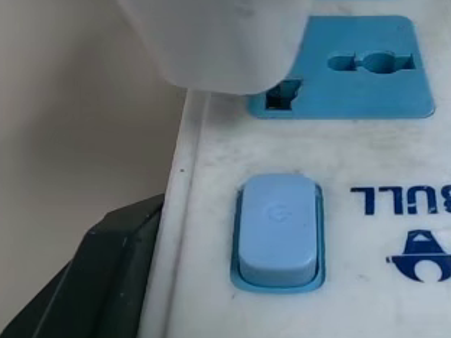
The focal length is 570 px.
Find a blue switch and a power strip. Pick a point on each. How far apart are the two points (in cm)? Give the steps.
Blue switch: at (278, 217), depth ≈ 8.1 cm
Power strip: at (432, 324), depth ≈ 7.3 cm
Gap across the image ≈ 2.4 cm
Depth gap = 8.1 - 7.3 = 0.8 cm
Straight-line distance = √(gap across the image² + depth gap²) = √(2.4² + 0.8²) = 2.5 cm
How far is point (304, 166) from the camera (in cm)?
9.2
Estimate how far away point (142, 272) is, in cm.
8.0
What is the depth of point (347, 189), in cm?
8.9
